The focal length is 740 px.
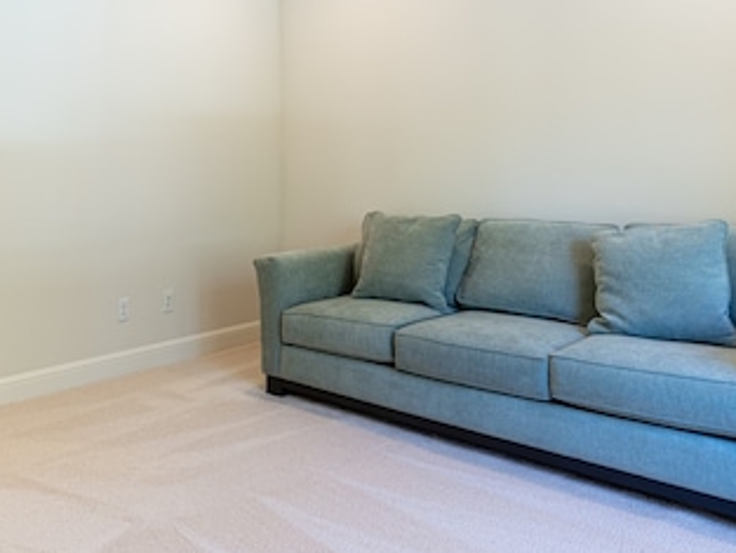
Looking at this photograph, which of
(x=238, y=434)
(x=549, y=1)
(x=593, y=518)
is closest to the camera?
(x=593, y=518)

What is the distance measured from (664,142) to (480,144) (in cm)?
81

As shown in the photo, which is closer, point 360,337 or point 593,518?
point 593,518

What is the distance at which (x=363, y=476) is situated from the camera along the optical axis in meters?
2.72

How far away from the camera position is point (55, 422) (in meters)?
3.01

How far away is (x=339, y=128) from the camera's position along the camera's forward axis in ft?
14.2

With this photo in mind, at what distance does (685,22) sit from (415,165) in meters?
1.36

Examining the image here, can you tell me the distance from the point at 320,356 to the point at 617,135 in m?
1.62

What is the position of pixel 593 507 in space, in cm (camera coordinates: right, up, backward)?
(69, -73, -263)

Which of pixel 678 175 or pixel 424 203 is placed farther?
pixel 424 203

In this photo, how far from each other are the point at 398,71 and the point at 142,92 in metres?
1.39

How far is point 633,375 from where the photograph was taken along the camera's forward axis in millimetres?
2594

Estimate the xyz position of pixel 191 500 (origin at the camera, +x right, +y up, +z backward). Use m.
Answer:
(-0.58, -0.73, -2.40)

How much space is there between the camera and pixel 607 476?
2737 millimetres

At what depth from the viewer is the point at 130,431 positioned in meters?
2.97

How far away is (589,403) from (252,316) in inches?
94.3

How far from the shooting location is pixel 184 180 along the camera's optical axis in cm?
403

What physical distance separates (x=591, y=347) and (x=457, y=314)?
701 millimetres

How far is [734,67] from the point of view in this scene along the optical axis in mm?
3237

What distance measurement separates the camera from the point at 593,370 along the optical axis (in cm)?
267

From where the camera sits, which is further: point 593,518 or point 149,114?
point 149,114

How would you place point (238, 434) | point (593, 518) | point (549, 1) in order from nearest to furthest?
point (593, 518)
point (238, 434)
point (549, 1)

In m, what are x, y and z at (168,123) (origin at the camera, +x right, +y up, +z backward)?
(-1.09, 0.83, -3.89)
